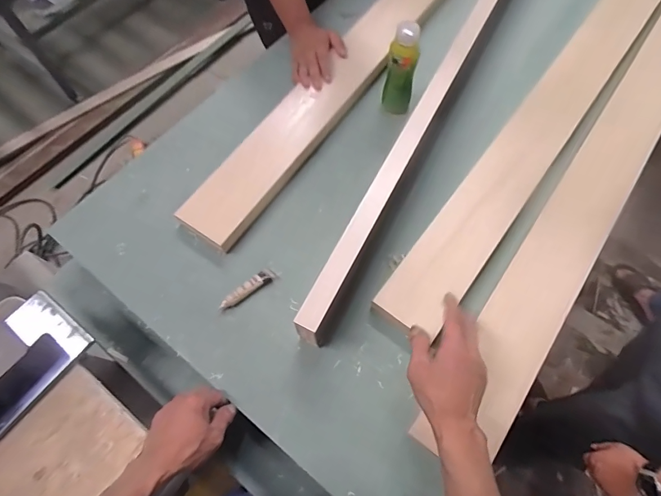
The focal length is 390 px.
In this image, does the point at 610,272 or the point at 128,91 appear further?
the point at 128,91

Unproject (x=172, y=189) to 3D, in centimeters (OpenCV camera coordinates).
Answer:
(-29.7, -10.9, 73.0)

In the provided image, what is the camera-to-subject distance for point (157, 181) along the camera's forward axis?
725mm

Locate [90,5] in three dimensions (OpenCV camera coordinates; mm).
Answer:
(-1275, -1287, 2071)

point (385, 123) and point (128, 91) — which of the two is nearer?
point (385, 123)

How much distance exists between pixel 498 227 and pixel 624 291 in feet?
4.126

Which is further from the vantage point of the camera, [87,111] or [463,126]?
[87,111]

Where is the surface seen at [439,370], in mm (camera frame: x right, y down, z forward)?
(131, 148, 470)

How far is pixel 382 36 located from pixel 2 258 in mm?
1742

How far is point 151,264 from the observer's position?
0.685 m

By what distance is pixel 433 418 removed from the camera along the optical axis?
0.452 metres

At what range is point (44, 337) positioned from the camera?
1.960 ft

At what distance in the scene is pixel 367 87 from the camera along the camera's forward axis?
0.842 m

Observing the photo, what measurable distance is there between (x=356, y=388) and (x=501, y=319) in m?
0.251

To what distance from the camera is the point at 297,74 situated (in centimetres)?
82.3

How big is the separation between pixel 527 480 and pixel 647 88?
122.5 centimetres

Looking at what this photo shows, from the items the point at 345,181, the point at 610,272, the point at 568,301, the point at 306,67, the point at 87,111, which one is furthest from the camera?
the point at 87,111

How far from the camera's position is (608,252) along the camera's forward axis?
163.4cm

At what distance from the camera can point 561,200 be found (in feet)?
2.279

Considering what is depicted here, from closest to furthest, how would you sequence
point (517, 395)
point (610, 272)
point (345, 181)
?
point (517, 395) < point (345, 181) < point (610, 272)

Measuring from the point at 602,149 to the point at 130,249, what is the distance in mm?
886

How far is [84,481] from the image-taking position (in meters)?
0.532

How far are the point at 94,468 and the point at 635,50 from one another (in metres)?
1.269
